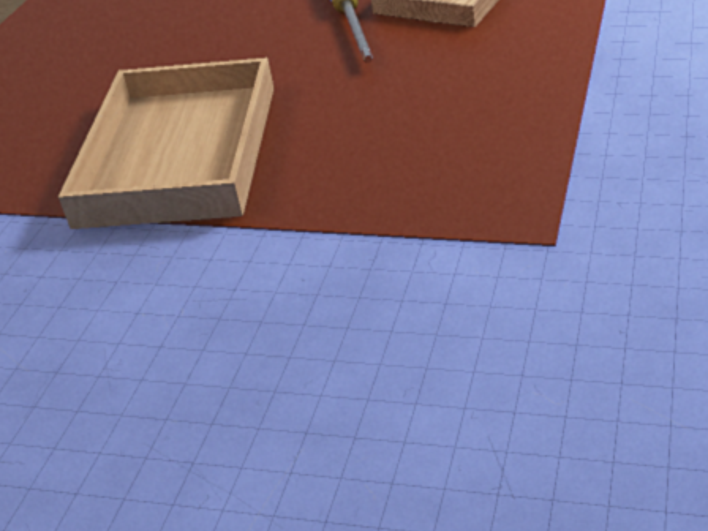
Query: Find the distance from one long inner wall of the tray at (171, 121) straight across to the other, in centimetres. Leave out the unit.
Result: 8.8
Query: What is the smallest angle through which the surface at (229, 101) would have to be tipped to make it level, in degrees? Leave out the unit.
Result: 0
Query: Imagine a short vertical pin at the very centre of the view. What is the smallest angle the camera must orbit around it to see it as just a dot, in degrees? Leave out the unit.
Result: 51
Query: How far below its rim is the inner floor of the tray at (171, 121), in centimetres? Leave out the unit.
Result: 1.9
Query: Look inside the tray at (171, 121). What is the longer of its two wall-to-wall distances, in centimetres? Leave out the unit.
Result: 12.7
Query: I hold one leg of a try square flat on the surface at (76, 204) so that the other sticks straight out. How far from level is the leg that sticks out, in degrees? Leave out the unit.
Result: 1
